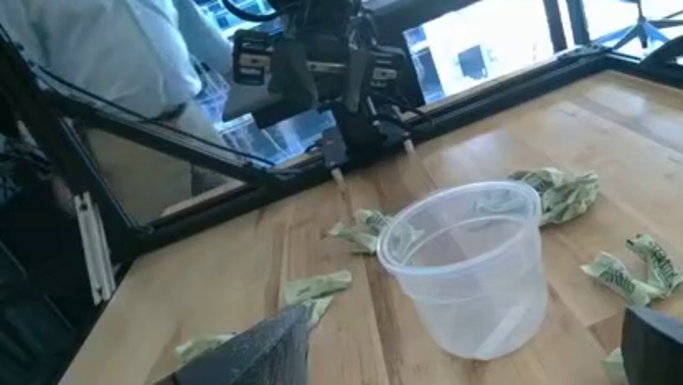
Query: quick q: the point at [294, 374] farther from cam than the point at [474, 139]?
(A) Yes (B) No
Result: B
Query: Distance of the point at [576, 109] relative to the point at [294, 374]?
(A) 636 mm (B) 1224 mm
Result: A
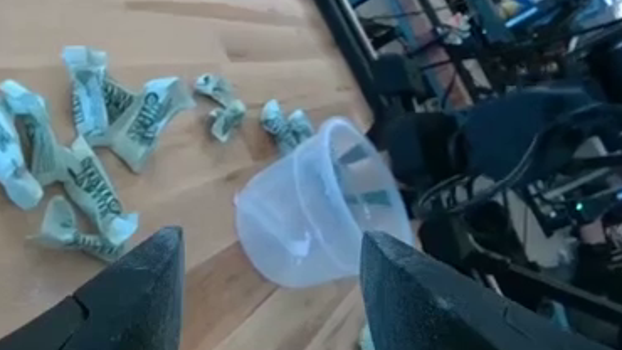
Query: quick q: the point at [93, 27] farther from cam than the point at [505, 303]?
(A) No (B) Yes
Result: B
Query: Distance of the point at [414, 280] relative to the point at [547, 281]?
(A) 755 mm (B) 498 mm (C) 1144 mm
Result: A
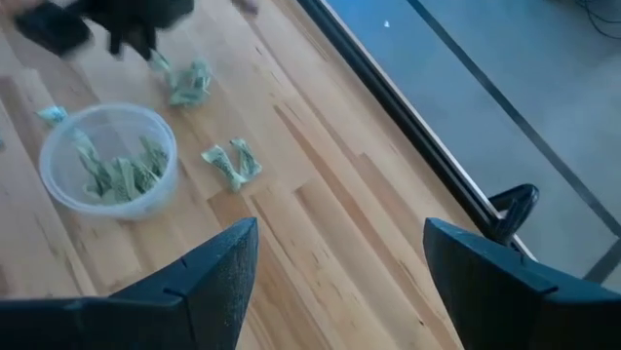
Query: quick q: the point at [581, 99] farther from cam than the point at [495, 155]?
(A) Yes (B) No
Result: A
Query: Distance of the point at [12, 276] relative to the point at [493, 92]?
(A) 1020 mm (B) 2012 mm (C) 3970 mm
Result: B
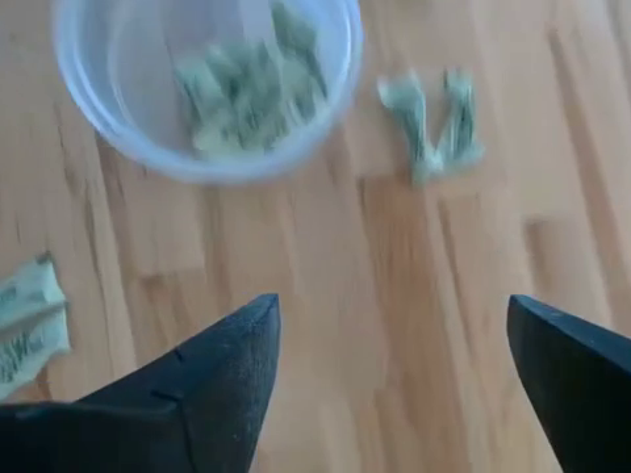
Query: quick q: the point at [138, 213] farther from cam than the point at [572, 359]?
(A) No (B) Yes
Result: B
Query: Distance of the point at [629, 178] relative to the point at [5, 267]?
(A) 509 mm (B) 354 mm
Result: B
